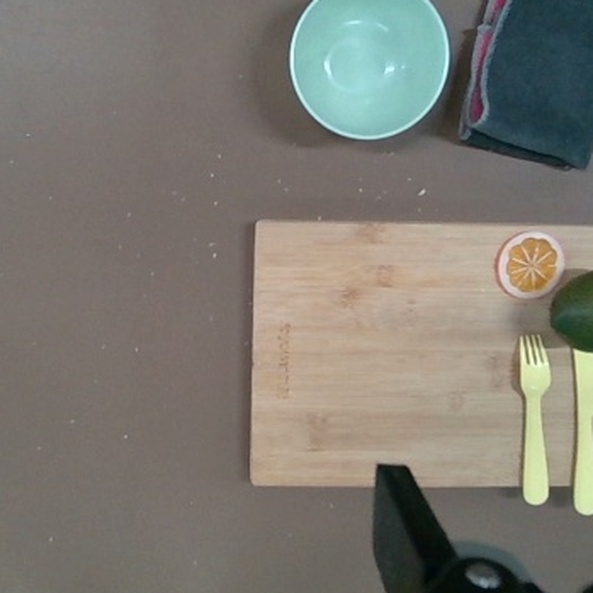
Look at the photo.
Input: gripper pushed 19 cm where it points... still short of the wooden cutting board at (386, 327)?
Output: yes
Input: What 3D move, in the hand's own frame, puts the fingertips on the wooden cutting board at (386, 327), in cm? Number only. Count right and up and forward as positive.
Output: [+14.8, -6.0, +39.2]
